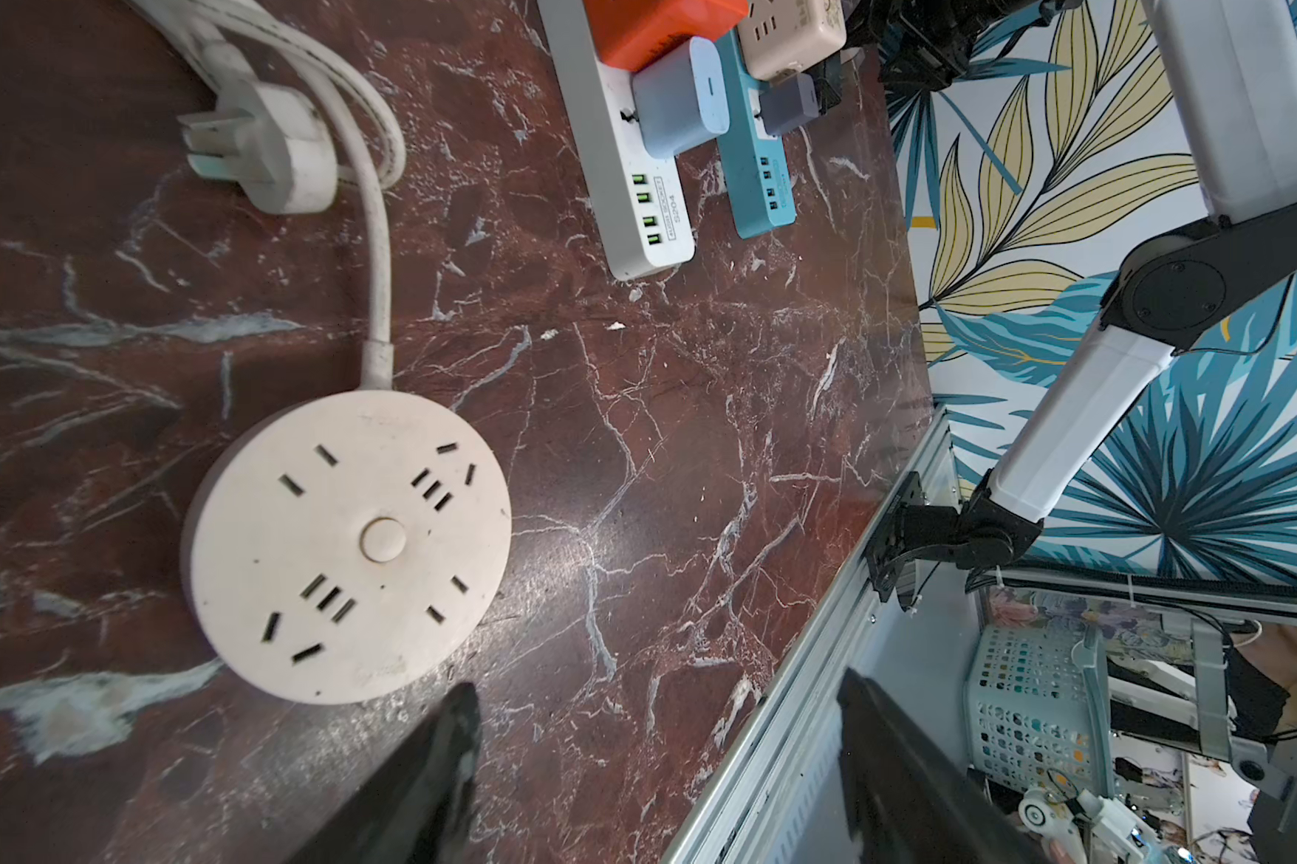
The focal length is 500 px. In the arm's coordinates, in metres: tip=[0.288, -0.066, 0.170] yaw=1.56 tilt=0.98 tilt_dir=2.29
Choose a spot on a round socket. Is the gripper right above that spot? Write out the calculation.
Round socket: at (346, 545)
Where the gripper would land: (406, 601)
Error right in the picture ≈ -0.020 m
Error up in the picture ≈ 0.020 m
Picture right, in the arm's axes = (cos(yaw), sin(yaw)) = (cos(1.56), sin(1.56)) = (0.011, 1.000)
Picture up, in the arm's axes = (-sin(yaw), cos(yaw)) = (-1.000, 0.011)
Move = error right × picture right + error up × picture up = -0.020 × (0.011, 1.000) + 0.020 × (-1.000, 0.011) = (-0.020, -0.020) m
Target = tip + move = (0.288, -0.066) + (-0.020, -0.020) = (0.268, -0.086) m
Length of the move = √((-0.020)² + (-0.020)²) = 0.028 m
Lined up (within 0.02 m)? 0.028 ≥ 0.02, so no
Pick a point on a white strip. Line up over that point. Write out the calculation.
White strip: at (645, 208)
Where the gripper would land: (406, 601)
Error right in the picture ≈ 0.117 m
Error up in the picture ≈ 0.184 m
Picture right, in the arm's axes = (cos(yaw), sin(yaw)) = (cos(1.56), sin(1.56)) = (0.011, 1.000)
Picture up, in the arm's axes = (-sin(yaw), cos(yaw)) = (-1.000, 0.011)
Move = error right × picture right + error up × picture up = 0.117 × (0.011, 1.000) + 0.184 × (-1.000, 0.011) = (-0.183, 0.119) m
Target = tip + move = (0.288, -0.066) + (-0.183, 0.119) = (0.105, 0.053) m
Length of the move = √((-0.183)² + 0.119²) = 0.218 m
Lined up to begin with (within 0.02 m)? 0.218 ≥ 0.02, so no
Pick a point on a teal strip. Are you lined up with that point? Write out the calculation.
Teal strip: at (760, 178)
Where the gripper would land: (406, 601)
Error right in the picture ≈ 0.242 m
Error up in the picture ≈ 0.257 m
Picture right, in the arm's axes = (cos(yaw), sin(yaw)) = (cos(1.56), sin(1.56)) = (0.011, 1.000)
Picture up, in the arm's axes = (-sin(yaw), cos(yaw)) = (-1.000, 0.011)
Move = error right × picture right + error up × picture up = 0.242 × (0.011, 1.000) + 0.257 × (-1.000, 0.011) = (-0.254, 0.245) m
Target = tip + move = (0.288, -0.066) + (-0.254, 0.245) = (0.034, 0.179) m
Length of the move = √((-0.254)² + 0.245²) = 0.353 m
Lined up (within 0.02 m)? 0.353 ≥ 0.02, so no
